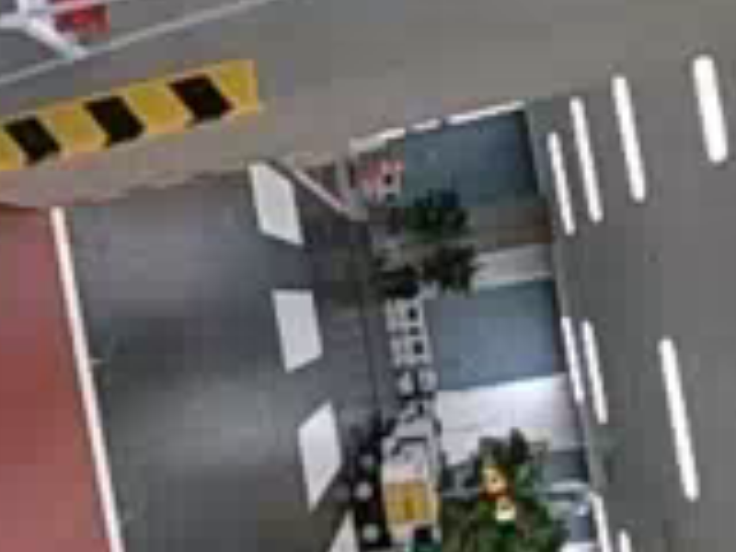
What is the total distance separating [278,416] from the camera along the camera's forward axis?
6.12m

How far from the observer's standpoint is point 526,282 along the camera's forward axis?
528.98 inches

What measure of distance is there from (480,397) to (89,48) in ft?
38.69

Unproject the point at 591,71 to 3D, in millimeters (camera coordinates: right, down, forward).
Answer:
(502, -477, 2571)

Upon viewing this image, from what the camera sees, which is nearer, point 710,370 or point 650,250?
point 710,370

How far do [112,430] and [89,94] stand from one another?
4.709 ft

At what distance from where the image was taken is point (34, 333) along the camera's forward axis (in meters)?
2.66

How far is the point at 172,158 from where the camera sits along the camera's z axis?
8.121 feet

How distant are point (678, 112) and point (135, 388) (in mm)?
4829

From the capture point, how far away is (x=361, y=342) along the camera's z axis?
11448mm

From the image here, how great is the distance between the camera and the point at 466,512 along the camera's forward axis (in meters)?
9.45

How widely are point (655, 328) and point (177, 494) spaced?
20.107 feet

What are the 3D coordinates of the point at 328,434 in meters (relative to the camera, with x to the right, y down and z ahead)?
(-0.321, 1.256, 7.965)

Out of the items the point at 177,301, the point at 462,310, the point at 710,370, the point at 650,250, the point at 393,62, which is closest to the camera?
the point at 393,62

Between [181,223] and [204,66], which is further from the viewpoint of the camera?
[181,223]

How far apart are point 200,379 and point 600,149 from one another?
6514 mm

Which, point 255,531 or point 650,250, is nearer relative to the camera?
point 255,531

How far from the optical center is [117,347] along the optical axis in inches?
131.16

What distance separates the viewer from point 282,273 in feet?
23.72

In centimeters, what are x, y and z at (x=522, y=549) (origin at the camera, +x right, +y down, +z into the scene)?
(129.5, 238.9, 903.5)

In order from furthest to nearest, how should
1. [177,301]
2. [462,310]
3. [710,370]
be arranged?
1. [462,310]
2. [710,370]
3. [177,301]

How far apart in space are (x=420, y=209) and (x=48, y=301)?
35.583 feet

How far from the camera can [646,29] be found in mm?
2240
